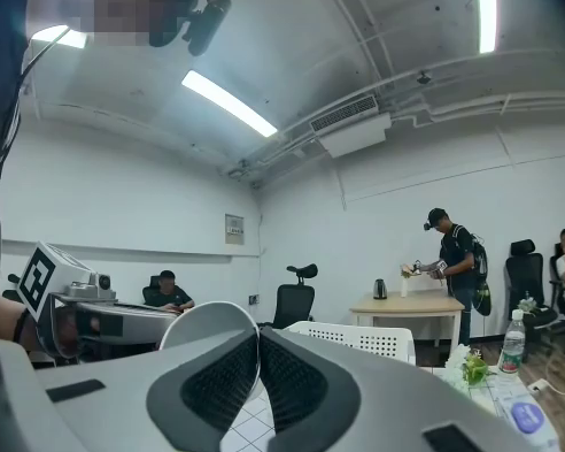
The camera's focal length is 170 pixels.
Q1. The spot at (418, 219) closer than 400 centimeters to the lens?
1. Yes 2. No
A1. 1.

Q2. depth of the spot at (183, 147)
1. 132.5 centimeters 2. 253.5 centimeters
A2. 2.

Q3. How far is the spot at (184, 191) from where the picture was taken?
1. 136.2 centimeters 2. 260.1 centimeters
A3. 2.

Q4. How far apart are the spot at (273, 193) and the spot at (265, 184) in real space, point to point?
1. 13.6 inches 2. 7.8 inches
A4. 1.

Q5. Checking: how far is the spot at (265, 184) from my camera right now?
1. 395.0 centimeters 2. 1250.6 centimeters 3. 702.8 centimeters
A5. 1.

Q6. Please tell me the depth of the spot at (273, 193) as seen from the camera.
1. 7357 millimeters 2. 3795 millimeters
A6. 2.

